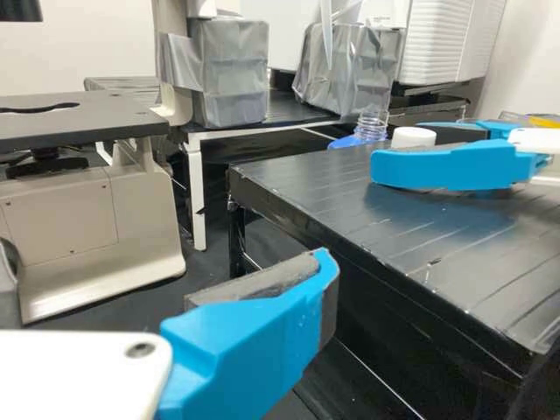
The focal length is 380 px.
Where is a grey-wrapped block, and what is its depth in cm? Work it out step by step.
Position in the image: (359, 80)
Edge pixels: (301, 56), (394, 79)
Size in pixels = sqrt((394 - 301)^2 + (79 - 56)^2) = 96 px
Physical size: about 13.9 cm
Depth = focal length * physical size / size in pixels = 380 * 13.9 / 96 = 55.0 cm
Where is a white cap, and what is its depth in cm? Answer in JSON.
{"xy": [405, 136], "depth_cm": 35.0}
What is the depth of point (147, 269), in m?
0.42
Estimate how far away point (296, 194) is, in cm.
27.4
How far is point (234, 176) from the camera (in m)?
0.32
